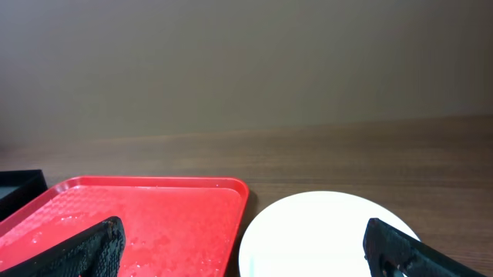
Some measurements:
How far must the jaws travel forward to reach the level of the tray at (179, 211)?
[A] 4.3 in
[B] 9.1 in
B
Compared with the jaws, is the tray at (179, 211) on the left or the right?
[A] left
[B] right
A
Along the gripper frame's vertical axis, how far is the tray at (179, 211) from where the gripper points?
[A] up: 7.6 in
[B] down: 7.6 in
B
